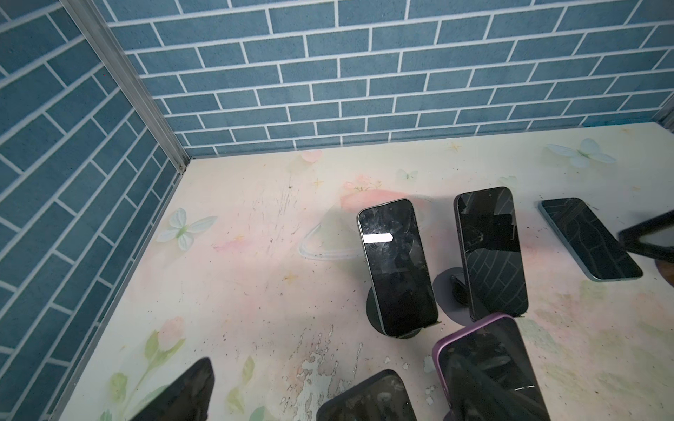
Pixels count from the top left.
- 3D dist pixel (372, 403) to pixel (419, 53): 56.3 cm
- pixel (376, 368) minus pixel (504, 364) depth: 12.8 cm
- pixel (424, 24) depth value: 44.0 cm
